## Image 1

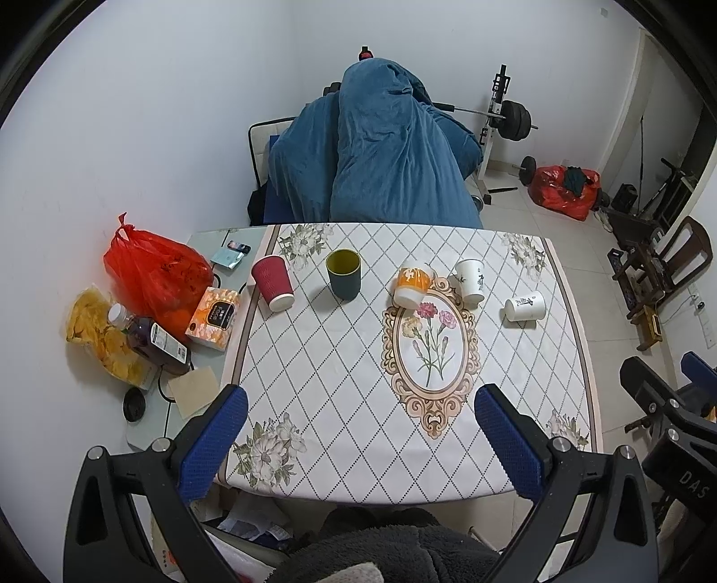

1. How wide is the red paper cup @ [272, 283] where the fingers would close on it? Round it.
3 inches
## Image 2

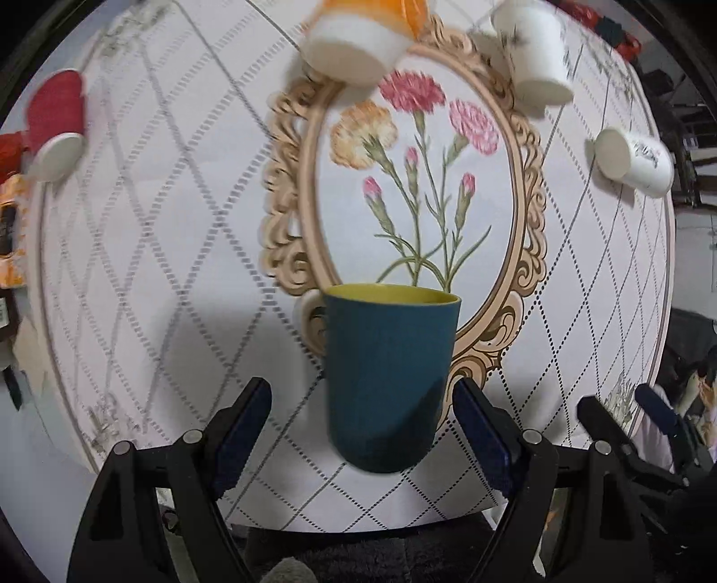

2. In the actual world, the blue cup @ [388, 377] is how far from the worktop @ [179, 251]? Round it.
7 inches
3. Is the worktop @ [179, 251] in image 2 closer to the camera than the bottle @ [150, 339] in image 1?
yes
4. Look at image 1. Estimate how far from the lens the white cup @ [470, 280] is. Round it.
23 inches
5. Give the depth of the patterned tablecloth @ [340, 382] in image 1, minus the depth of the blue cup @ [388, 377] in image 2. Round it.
16 inches
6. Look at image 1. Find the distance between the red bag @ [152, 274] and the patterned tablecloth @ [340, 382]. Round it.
19 inches
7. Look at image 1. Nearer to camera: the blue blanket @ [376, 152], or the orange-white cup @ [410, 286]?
the orange-white cup
